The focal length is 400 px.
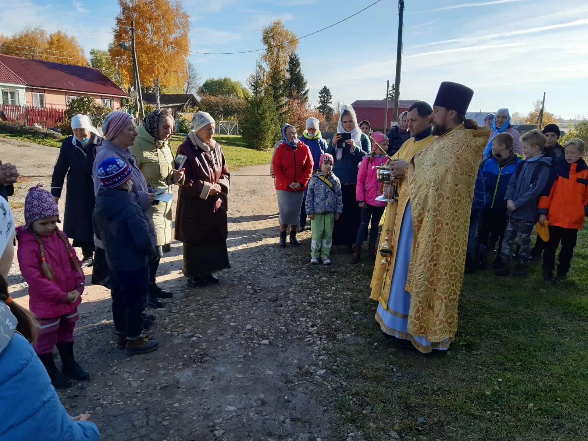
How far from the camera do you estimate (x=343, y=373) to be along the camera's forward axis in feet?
11.2

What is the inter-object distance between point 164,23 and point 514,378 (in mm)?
39396

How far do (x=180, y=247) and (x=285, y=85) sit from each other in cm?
3263

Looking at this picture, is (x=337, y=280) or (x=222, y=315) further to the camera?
(x=337, y=280)

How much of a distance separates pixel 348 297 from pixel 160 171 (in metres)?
2.71

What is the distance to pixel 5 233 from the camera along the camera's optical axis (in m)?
1.24

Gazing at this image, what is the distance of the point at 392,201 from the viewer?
157 inches

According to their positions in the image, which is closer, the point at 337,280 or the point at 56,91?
the point at 337,280

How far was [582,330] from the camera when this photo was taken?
13.9ft

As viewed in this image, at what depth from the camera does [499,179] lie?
600 centimetres

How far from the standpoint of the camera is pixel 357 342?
12.9 feet

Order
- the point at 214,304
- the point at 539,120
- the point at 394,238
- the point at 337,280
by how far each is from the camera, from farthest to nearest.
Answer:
the point at 539,120
the point at 337,280
the point at 214,304
the point at 394,238

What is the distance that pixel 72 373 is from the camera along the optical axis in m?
3.22

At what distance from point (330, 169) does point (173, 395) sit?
13.5ft

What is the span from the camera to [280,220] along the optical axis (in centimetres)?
707

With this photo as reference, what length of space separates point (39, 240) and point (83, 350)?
124 cm

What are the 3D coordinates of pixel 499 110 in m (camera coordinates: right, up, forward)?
(3.78, 2.02, 7.34)

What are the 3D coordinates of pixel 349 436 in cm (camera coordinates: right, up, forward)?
(38, -146, 270)

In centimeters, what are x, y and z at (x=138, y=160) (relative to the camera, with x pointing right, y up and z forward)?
(-173, 66, 445)

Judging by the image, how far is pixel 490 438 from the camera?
8.83ft

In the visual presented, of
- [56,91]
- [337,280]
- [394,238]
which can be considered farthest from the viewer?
[56,91]

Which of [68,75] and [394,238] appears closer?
[394,238]

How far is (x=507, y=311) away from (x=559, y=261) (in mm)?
1642
